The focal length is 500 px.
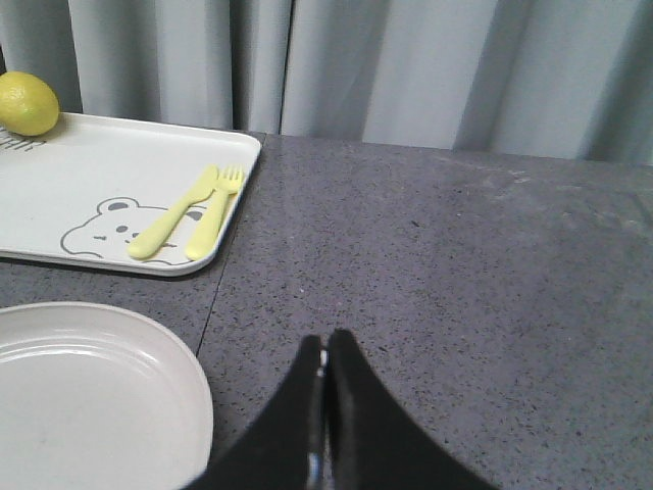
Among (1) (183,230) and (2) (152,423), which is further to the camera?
(1) (183,230)

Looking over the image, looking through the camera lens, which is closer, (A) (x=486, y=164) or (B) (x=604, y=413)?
(B) (x=604, y=413)

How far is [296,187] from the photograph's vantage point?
531 millimetres

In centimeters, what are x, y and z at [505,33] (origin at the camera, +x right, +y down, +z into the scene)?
(21.6, -23.7, 60.1)

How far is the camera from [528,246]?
475 millimetres

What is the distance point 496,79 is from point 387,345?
0.430 meters

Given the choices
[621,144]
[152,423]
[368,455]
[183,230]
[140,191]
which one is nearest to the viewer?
[368,455]

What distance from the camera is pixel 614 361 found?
1.176 ft

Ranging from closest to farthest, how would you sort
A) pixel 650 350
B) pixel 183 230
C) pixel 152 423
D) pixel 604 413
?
pixel 152 423 → pixel 604 413 → pixel 650 350 → pixel 183 230

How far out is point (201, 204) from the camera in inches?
18.68

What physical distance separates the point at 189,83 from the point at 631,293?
0.523m

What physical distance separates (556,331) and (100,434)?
0.316 metres

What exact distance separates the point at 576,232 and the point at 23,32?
66.7cm

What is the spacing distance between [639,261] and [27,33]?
717 millimetres

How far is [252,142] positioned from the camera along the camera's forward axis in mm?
587

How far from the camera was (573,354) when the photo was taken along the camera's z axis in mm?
361

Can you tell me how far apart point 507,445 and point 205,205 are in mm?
319

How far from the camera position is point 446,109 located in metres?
0.640

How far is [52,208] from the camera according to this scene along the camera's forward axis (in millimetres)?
450

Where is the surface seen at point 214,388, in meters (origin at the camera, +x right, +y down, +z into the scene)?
(-0.067, 0.096, 0.311)

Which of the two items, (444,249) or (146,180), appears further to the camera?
(146,180)

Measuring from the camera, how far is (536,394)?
32.7cm

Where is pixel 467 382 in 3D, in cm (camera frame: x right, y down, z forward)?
(9.4, 9.7, 33.0)
